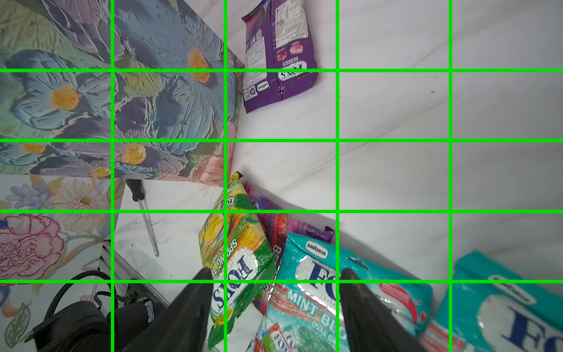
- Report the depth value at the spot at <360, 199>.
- 21.8 cm.
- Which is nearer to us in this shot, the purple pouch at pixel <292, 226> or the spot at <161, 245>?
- The purple pouch at pixel <292, 226>.
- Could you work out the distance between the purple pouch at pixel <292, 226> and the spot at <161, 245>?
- 33.3 cm.
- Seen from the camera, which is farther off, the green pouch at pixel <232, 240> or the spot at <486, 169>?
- The green pouch at pixel <232, 240>.
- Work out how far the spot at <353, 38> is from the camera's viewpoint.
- 25.4 cm.
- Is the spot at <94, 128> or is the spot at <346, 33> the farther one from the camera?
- The spot at <346, 33>.
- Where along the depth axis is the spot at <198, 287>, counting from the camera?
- 8.1 cm.
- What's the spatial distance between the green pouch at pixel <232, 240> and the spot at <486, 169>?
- 25.8 cm.
